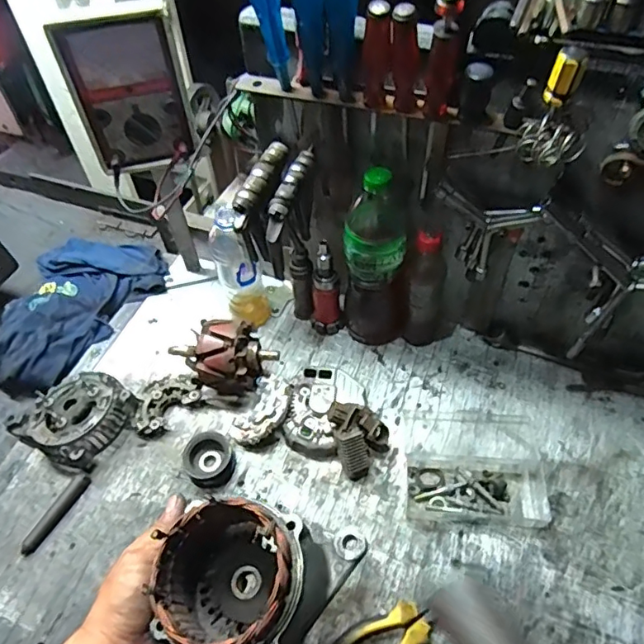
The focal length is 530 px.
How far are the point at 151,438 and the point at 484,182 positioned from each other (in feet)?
1.681

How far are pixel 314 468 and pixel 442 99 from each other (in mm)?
440

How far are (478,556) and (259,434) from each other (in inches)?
11.31

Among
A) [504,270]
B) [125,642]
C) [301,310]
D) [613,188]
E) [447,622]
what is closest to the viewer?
[447,622]

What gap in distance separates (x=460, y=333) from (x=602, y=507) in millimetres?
282

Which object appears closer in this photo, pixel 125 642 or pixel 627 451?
pixel 125 642

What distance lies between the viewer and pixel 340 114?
547mm

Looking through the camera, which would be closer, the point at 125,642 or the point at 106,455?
the point at 125,642

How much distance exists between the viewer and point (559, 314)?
696 mm

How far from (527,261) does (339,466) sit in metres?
0.342

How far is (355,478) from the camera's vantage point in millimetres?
648

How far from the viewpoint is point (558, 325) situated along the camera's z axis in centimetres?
71.3

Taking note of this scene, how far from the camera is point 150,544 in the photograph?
17.37 inches

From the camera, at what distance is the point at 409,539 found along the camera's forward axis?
0.599 meters

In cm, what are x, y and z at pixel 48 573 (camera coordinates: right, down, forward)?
(-30.8, 28.3, 59.6)

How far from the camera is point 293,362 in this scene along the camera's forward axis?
2.484 ft

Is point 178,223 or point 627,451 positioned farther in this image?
point 178,223

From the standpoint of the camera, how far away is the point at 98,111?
595mm

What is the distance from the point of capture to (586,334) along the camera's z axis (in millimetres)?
603

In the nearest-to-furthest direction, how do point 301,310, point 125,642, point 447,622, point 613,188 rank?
point 447,622
point 125,642
point 613,188
point 301,310

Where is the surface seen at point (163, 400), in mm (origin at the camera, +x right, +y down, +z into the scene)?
(-214, 107, 718)

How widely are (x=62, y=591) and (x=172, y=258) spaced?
0.522 m

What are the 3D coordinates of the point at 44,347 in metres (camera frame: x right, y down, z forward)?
(-0.409, 0.037, 0.783)
